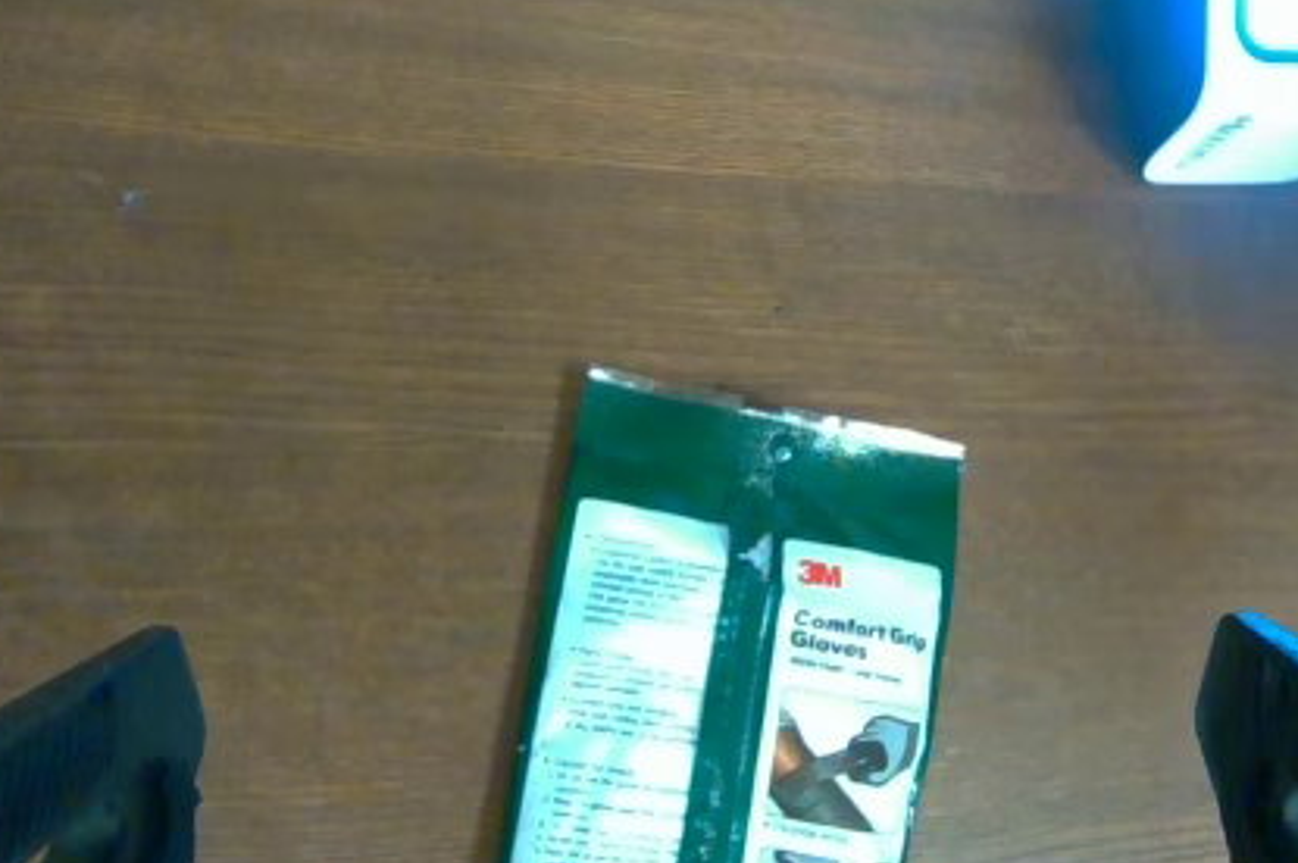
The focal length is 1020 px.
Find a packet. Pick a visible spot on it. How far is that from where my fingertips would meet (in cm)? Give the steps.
Where the fingertips would meet: at (697, 680), depth: about 9.5 cm
Packet: at (749, 595), depth: about 34.1 cm
Ahead = object depth - fingertip depth = 34.1 - 9.5 = 24.6 cm
Right of the fingertips: about 1.5 cm
Down from the fingertips: about 5.8 cm
Straight-line distance = sqrt(ahead^2 + right^2 + down^2) = sqrt(24.6^2 + 1.5^2 + 5.8^2) = 25.3 cm
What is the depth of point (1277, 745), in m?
0.083
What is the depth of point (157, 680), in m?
0.089
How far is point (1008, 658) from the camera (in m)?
0.358
